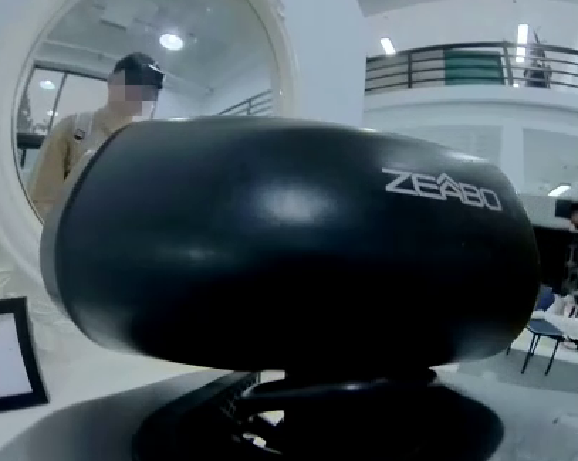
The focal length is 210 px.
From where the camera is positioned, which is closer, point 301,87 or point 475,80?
point 301,87

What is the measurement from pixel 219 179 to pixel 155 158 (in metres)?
0.024

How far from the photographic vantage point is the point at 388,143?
0.066m

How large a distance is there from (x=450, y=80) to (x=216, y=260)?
3433mm

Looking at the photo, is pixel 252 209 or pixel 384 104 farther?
pixel 384 104

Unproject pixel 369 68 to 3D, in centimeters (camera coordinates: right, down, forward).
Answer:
(113.7, -252.8, 276.2)

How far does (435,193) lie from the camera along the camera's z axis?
5.8 cm

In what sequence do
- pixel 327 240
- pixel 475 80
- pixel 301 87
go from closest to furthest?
pixel 327 240, pixel 301 87, pixel 475 80

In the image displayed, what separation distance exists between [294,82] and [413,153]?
0.503 m

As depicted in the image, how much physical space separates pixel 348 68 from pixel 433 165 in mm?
847

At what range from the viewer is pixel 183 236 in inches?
2.13

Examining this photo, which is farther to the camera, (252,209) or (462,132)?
(462,132)

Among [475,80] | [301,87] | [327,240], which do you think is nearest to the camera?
[327,240]

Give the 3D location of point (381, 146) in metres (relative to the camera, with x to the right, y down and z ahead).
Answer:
(0.030, -0.028, 0.065)

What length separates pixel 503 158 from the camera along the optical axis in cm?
161.2

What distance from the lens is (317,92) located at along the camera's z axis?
0.539 metres

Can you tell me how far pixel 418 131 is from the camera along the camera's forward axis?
2.249 meters

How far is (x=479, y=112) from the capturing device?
5.579ft

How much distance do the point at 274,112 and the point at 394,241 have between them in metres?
0.501

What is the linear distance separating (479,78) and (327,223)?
11.188 ft

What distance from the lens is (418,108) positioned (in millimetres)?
2166

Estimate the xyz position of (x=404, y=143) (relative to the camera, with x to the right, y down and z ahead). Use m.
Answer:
(0.039, -0.031, 0.066)

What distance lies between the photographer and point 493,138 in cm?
164.9
